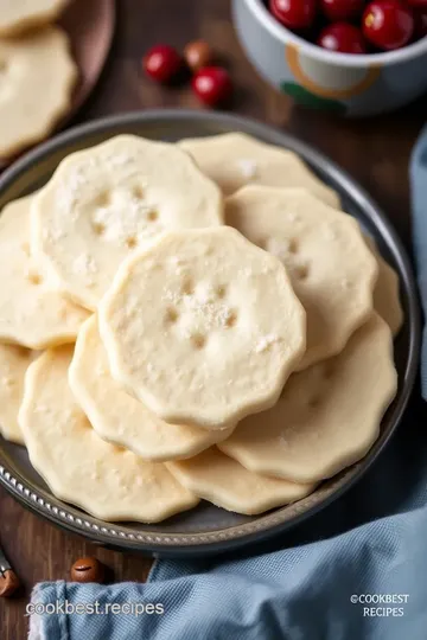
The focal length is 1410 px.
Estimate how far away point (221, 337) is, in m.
0.468
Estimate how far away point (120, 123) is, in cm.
54.2
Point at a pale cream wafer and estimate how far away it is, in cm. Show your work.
Position in the image: (202, 326)
Opposite edges: (102, 300), (301, 354)
Size in pixels = √((301 − 102)² + (354 − 300)²) = 206 px
Physical size ≈ 6.8 cm
Depth = focal length × physical size ÷ size in pixels = 1410 × 6.8 ÷ 206 = 46.5 cm
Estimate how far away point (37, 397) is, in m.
0.483
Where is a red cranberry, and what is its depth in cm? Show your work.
Position in the image: (342, 38)
Opposite edges: (320, 34), (364, 43)
Size in pixels = √((364 − 320)² + (43 − 34)²) = 45 px
Physical size ≈ 1.7 cm
Depth = focal length × physical size ÷ size in pixels = 1410 × 1.7 ÷ 45 = 53.3 cm
